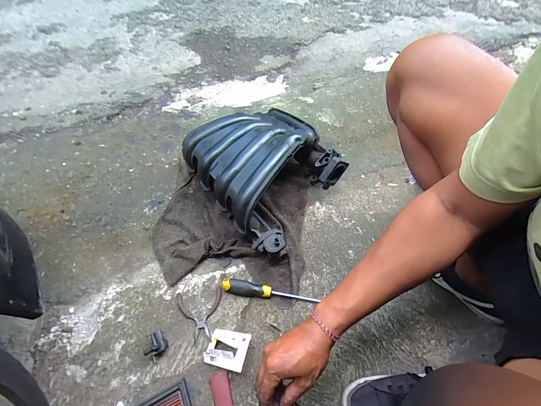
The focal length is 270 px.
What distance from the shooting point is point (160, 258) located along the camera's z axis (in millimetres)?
669

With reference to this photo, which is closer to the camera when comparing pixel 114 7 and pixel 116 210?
pixel 116 210

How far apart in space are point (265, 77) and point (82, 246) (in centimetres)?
88.7

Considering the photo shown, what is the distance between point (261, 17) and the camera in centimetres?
133.3

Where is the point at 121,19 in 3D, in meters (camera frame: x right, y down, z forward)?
(-0.654, -0.805, 1.186)

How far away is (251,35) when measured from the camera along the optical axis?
1.244 metres

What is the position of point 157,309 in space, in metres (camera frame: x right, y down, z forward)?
(-0.253, 0.238, 0.605)

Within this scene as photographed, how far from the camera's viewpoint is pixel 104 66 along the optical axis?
3.503 ft

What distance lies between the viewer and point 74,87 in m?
1.005

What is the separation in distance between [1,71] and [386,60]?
1597mm

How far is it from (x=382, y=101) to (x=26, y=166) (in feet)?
4.110

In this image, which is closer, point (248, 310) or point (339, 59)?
point (248, 310)

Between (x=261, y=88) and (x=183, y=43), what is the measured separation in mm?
420

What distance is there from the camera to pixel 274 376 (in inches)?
13.93

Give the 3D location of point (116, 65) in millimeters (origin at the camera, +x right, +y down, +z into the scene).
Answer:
(-609, -542, 1068)

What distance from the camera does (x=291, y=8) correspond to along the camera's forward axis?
4.811ft

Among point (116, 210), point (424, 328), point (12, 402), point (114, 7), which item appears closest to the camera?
point (12, 402)

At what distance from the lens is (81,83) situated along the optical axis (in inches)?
40.07

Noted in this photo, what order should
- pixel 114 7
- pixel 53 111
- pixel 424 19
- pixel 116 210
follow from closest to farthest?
pixel 116 210, pixel 53 111, pixel 114 7, pixel 424 19

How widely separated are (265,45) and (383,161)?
794 millimetres

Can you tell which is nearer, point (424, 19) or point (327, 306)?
point (327, 306)

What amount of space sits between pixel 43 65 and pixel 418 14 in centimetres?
189.9

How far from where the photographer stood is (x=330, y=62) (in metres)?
1.266
